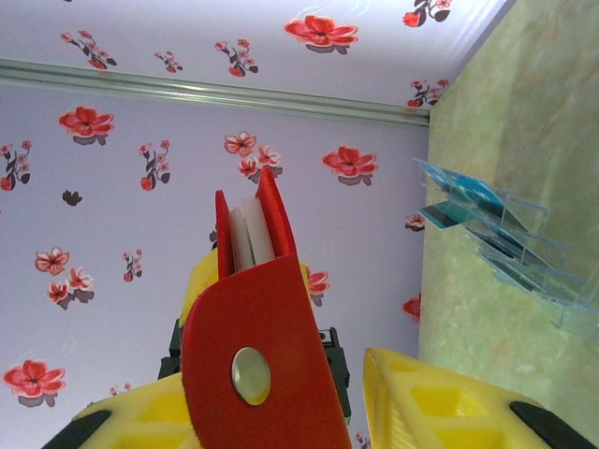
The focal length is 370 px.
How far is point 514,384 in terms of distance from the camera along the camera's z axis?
0.369 metres

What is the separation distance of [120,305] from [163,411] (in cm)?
74.6

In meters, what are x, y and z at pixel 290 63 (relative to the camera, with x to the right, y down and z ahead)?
(-0.022, -0.304, 0.682)

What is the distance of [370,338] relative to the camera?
0.732 metres

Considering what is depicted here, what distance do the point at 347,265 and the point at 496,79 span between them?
16.72 inches

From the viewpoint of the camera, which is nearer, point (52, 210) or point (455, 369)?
point (455, 369)

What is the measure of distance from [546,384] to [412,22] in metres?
0.501

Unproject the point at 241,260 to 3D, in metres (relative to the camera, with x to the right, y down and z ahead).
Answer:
(-0.017, 0.010, 0.103)

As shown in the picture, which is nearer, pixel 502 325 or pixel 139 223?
pixel 502 325

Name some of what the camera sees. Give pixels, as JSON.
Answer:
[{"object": "clear plastic stand", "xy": [547, 282]}]

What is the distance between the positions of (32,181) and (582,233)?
3.043 ft

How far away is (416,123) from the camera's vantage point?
79.3cm

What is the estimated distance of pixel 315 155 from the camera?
2.594ft

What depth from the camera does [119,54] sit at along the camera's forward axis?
71.5 cm

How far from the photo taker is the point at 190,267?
2.438 feet

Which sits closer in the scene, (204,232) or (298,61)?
(298,61)

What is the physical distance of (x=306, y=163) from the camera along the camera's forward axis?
78.8 centimetres

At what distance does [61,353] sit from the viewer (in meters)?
0.708
